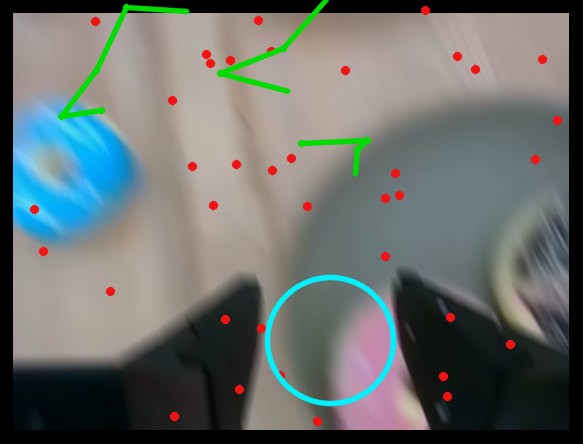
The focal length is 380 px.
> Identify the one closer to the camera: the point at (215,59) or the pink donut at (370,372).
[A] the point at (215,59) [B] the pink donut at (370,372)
B
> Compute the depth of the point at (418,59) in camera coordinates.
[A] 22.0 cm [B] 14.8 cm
A
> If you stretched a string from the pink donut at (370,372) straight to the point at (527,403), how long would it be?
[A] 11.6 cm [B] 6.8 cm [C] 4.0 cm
A
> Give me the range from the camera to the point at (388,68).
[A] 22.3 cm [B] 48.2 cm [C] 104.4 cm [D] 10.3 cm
A
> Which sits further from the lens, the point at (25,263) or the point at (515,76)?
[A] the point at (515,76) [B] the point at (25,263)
B
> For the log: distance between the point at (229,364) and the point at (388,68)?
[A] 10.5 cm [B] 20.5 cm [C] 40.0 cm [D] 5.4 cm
B
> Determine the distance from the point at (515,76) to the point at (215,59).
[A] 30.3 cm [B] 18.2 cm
B
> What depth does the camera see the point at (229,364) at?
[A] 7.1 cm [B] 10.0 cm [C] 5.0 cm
A
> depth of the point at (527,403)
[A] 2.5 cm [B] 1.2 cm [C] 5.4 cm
C
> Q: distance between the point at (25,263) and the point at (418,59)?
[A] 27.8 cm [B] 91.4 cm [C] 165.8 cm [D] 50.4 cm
A
